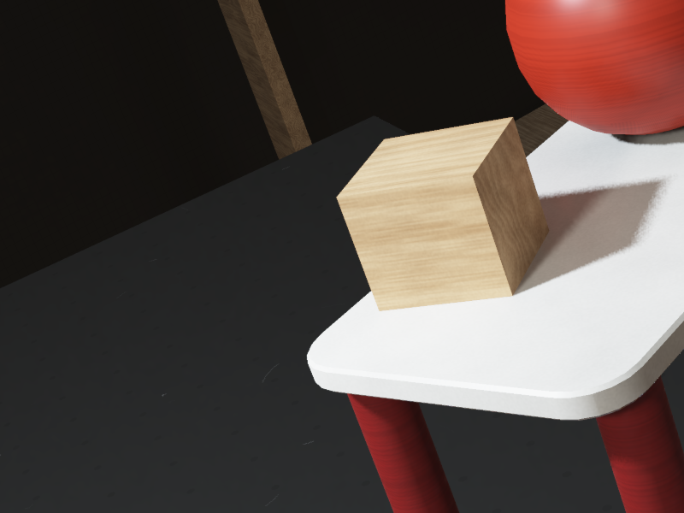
So how far is the block at [445, 215] from point [444, 239]? I need it in centimeters.
0.7 centimeters.
is the block at [445, 215] closer than 90 centimeters to the camera
[A] No [B] Yes
[B]
Between point [598, 69] and point [663, 320], what's the distance?
[A] 9.8 centimeters [B] 17.2 centimeters [C] 30.1 centimeters [D] 52.8 centimeters
[A]
depth of point [444, 239]
[A] 20.4 centimeters [B] 82.7 centimeters [C] 41.1 centimeters
[C]
From the camera, how far is point [663, 320]?
[A] 37.3 centimeters [B] 10.7 centimeters [C] 69.6 centimeters [D] 20.0 centimeters
[A]
Find which of point [598, 69] and point [429, 416] lies farther from the camera.
[A] point [598, 69] [B] point [429, 416]
[B]
distance camera point [398, 265]
[A] 30.0 centimeters [B] 42.1 centimeters
[B]
